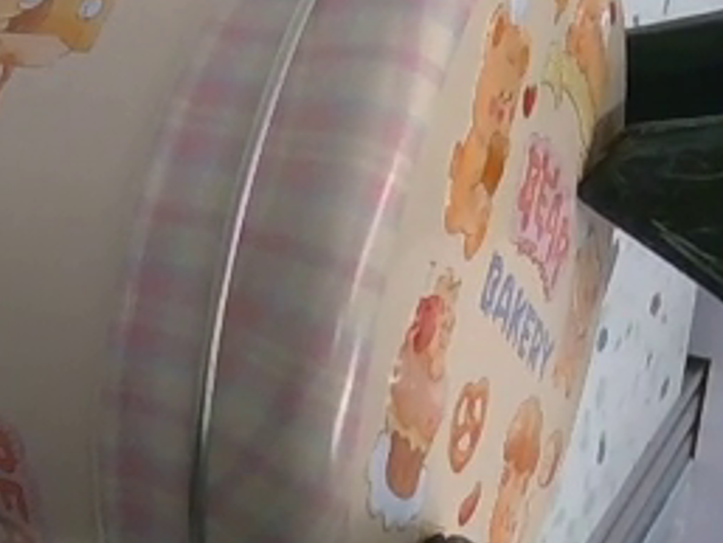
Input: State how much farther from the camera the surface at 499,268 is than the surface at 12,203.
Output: 0.025 metres
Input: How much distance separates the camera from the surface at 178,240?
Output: 0.116 metres
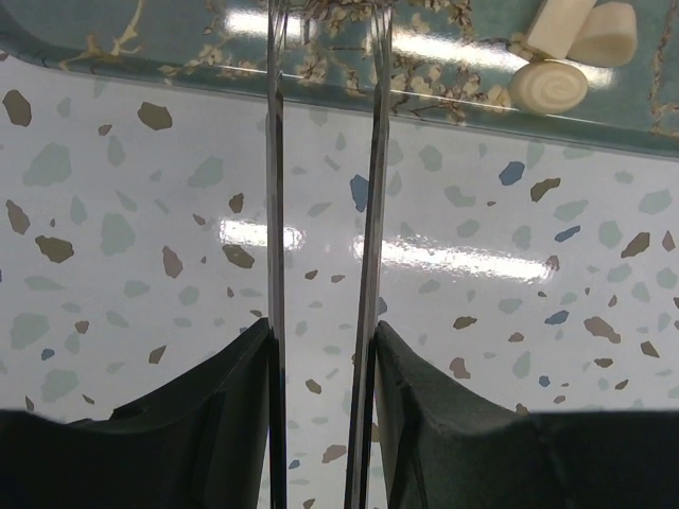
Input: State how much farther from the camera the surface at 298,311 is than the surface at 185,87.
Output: 0.063 metres
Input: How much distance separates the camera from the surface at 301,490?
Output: 0.319 metres
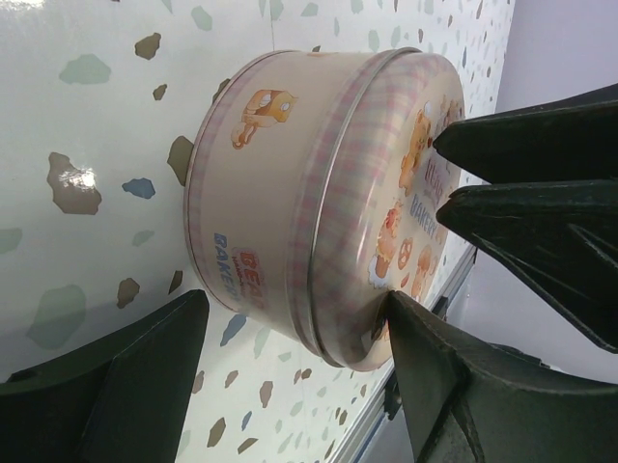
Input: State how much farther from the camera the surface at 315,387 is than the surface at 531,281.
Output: 0.159 metres
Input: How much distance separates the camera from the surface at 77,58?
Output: 0.102 metres
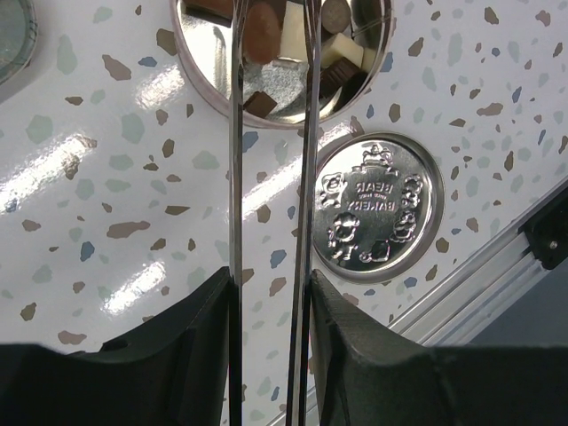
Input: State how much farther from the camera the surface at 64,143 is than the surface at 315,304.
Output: 0.127 metres
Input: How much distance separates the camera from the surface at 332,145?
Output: 0.294 metres
